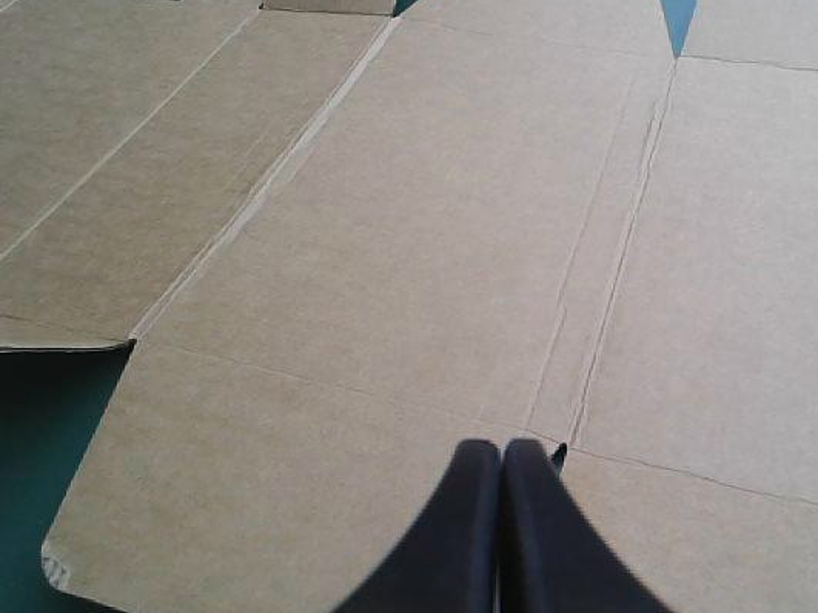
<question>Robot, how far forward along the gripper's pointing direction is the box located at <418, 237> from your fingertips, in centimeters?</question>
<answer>23.7 centimeters</answer>
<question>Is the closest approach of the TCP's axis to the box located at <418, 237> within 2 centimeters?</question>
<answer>no</answer>
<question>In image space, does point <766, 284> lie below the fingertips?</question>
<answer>no</answer>
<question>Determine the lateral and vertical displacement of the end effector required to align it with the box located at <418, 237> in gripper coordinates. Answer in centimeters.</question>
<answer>left 3.6 centimeters / down 2.8 centimeters</answer>
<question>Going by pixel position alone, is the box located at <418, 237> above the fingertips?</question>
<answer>yes</answer>
